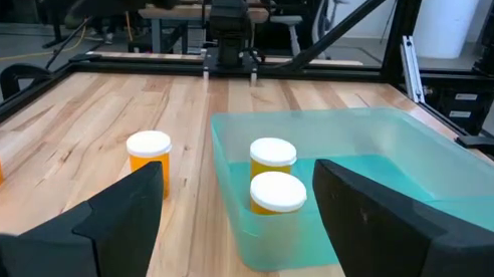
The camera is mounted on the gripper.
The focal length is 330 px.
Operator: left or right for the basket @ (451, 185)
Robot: right
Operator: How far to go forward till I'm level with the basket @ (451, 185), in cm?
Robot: 21.4 centimeters
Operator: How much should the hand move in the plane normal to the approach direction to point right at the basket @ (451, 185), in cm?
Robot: 25.3 centimeters right, 13.5 centimeters down
